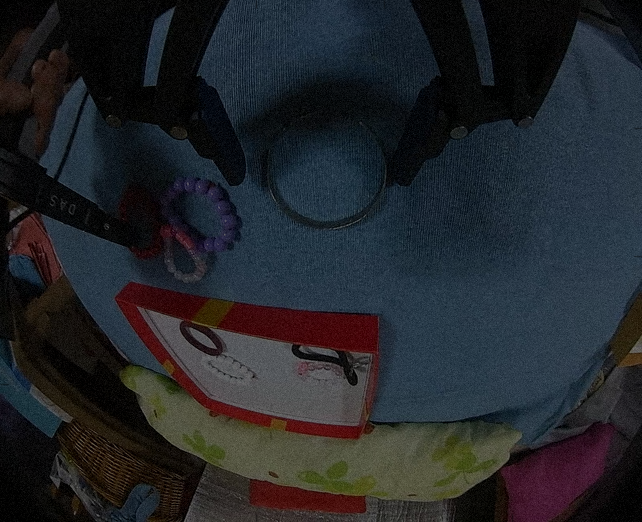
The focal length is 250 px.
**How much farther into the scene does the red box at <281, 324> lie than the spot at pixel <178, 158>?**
1.3 inches.

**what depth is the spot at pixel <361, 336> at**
6.0 inches.

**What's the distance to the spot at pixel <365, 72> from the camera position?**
3.8 inches.

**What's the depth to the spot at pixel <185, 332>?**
8.8 inches.

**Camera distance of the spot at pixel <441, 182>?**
4.5 inches.

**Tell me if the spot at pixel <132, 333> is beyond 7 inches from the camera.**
Yes.

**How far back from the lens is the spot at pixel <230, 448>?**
10.9 inches.

